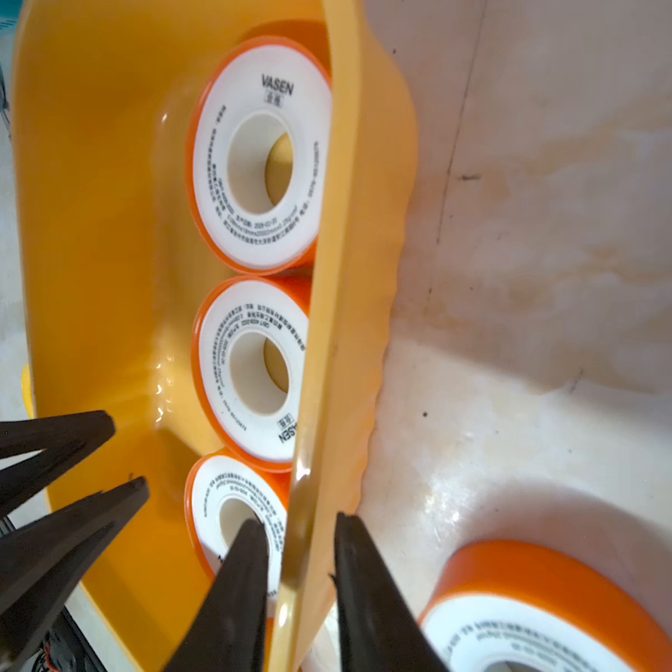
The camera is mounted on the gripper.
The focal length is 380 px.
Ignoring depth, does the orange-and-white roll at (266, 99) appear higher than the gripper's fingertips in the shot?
Yes

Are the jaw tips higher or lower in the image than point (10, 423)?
Lower

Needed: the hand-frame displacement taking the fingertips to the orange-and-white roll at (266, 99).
Left by 1.3 centimetres; up by 9.5 centimetres; forward by 8.5 centimetres

